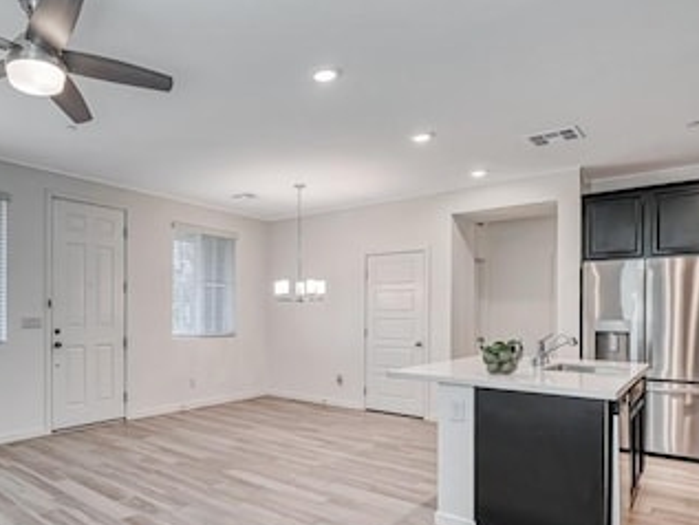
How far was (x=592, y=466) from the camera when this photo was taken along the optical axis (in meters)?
2.95

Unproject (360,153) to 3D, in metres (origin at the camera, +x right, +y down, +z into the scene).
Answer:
(0.02, -0.95, 5.12)

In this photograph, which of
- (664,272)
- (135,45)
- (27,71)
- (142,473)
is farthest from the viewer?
(664,272)

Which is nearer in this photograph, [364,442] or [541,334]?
[364,442]

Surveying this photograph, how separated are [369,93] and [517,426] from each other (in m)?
2.25

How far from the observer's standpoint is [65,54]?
2.25m

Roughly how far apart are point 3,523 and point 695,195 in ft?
19.9

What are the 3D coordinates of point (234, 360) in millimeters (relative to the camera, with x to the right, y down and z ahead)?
(-1660, 1399, 7281)

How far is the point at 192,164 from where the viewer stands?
5.13 metres

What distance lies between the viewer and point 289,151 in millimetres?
4894

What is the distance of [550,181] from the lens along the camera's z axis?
6217mm

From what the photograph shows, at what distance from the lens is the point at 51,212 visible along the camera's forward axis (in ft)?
16.2

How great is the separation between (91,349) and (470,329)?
15.1 feet

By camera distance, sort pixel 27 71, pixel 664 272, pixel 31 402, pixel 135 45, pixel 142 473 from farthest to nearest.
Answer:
pixel 664 272 → pixel 31 402 → pixel 142 473 → pixel 135 45 → pixel 27 71

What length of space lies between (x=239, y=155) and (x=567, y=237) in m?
3.35

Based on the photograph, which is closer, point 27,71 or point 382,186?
point 27,71

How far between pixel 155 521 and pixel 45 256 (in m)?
3.14

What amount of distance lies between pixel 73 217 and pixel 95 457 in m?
2.54

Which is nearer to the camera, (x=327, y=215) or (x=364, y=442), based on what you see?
(x=364, y=442)

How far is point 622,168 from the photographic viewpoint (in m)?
6.18

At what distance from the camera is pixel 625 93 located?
4.13 meters

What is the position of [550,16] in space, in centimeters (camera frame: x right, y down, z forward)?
(89, -115, 303)

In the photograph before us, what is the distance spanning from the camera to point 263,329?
7903 mm
